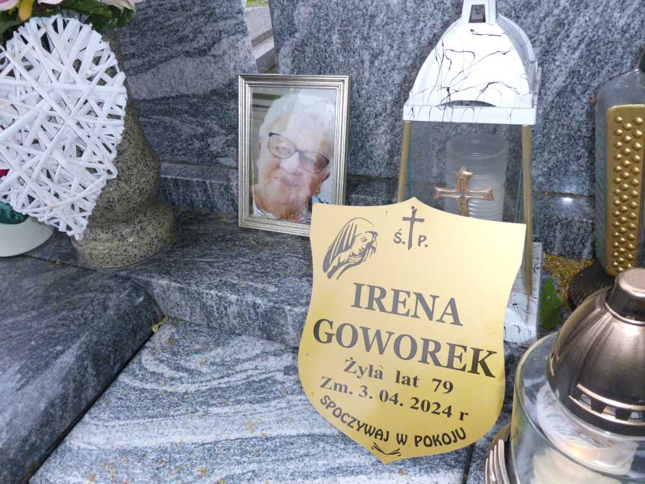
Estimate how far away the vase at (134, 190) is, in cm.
65.3
